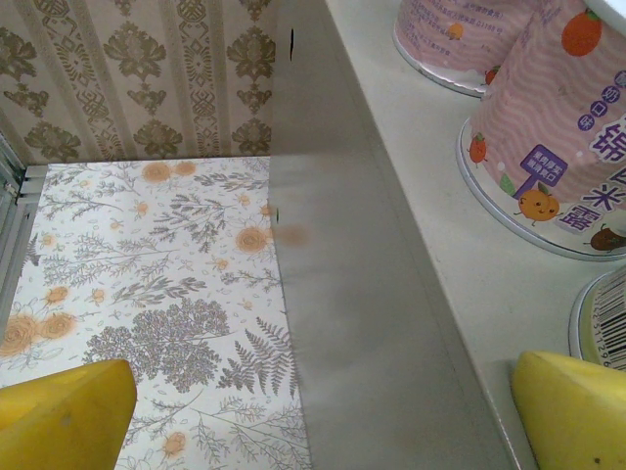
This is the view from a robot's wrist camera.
Q1. Identify whichever of the spot at pixel <275, 212> and the barcode at <608, 315> lies farther from the camera.
A1. the spot at pixel <275, 212>

Q2. Identify whichever of the spot at pixel <554, 188> and the spot at pixel <347, 257> lies farther from the camera.
A2. the spot at pixel <347, 257>

Q3. Identify whichever of the spot at pixel <166, 236> and the pale yellow can at <585, 333> lies farther from the camera.
A3. the spot at pixel <166, 236>

Q4. Identify whichever of the spot at pixel <61, 251> and the spot at pixel <606, 156> lies farther from the camera.
A4. the spot at pixel <61, 251>

Q5. How far is the spot at pixel <116, 170> from where the picture was taken?
A5. 21.6 inches

